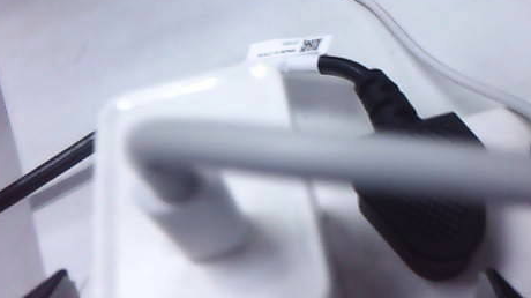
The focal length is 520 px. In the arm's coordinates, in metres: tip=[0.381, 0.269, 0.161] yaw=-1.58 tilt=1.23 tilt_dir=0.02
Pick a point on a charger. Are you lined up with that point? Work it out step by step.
Charger: pixel (215, 215)
Where the gripper would land if lowered vertically: (277, 278)
Error right in the picture ≈ -0.003 m
Error up in the picture ≈ -0.002 m
Picture right, in the arm's axes = (cos(yaw), sin(yaw)) = (cos(-1.58), sin(-1.58)) = (-0.009, -1.000)
Picture up, in the arm's axes = (-sin(yaw), cos(yaw)) = (1.000, -0.009)
Move = error right × picture right + error up × picture up = -0.003 × (-0.009, -1.000) + (-0.002) × (1.000, -0.009) = (-0.002, 0.003) m
Target = tip + move = (0.381, 0.269) + (-0.002, 0.003) = (0.379, 0.272) m
Length of the move = √((-0.002)² + 0.003²) = 0.004 m
Lined up (within 0.02 m)? 0.004 < 0.02, so yes
